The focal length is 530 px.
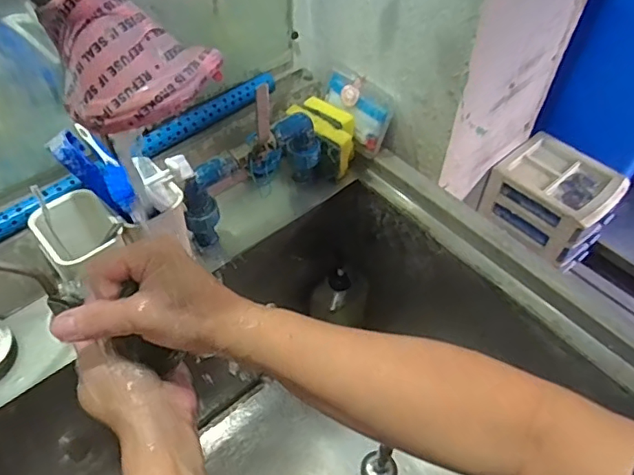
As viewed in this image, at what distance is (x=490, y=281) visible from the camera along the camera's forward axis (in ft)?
2.081

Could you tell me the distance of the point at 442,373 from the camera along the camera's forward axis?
1.113ft

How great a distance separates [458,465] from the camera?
33.3cm

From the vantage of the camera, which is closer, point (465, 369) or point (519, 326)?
point (465, 369)

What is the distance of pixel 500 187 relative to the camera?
2.854ft

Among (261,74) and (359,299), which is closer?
(261,74)

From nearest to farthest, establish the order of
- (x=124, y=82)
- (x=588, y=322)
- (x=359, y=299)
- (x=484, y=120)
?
(x=124, y=82), (x=588, y=322), (x=484, y=120), (x=359, y=299)

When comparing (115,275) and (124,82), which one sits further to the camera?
(115,275)

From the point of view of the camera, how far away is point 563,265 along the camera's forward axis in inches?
35.85

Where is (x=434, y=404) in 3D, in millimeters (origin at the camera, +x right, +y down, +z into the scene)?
(74, 106, 335)

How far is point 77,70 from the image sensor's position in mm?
204

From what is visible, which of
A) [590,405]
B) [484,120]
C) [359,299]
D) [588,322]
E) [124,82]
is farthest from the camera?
[359,299]

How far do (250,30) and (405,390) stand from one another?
547 mm

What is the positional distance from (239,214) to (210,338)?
0.369m

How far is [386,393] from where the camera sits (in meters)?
0.337

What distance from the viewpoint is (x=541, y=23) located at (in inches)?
25.66

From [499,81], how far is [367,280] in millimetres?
364

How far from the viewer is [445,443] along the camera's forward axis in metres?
0.333

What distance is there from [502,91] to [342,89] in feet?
0.691

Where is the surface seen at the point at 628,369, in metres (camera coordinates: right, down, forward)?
(0.328, 0.139, 0.559)

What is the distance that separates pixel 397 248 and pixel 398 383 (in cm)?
43.7

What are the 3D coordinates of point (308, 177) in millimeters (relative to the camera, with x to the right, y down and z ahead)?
(-12, -83, 724)

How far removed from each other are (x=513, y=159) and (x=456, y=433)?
648 millimetres
